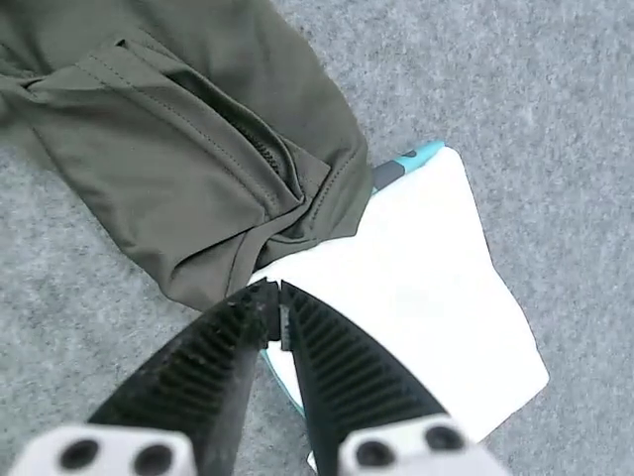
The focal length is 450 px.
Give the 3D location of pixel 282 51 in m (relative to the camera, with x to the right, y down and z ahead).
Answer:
(-0.014, -0.087, 0.217)

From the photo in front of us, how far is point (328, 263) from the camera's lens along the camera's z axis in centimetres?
21.5

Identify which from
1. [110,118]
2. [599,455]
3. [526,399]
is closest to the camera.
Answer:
[110,118]

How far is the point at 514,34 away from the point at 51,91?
0.252 meters

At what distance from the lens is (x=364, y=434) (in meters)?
0.078

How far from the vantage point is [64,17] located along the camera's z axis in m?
0.192

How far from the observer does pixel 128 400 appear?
0.086 m

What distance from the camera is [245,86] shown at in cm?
21.9

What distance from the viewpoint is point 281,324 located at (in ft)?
0.409

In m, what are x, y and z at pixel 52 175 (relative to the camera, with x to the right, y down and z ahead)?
(-0.117, -0.026, 0.205)

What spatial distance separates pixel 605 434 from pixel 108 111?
0.478 m

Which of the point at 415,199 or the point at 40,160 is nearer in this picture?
the point at 40,160

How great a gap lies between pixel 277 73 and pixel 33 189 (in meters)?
0.124

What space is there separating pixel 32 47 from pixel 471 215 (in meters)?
0.223

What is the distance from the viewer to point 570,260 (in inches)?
13.20

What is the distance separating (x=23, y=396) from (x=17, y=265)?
6.8 centimetres

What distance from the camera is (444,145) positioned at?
0.836 ft

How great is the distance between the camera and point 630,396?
0.407 metres

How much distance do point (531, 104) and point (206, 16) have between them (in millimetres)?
206

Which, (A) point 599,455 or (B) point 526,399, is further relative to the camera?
(A) point 599,455

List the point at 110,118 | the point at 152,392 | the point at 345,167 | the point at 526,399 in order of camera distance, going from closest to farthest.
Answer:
the point at 152,392 < the point at 110,118 < the point at 345,167 < the point at 526,399

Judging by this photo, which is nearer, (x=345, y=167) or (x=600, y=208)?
(x=345, y=167)

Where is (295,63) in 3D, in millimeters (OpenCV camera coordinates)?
(-8, -82, 220)
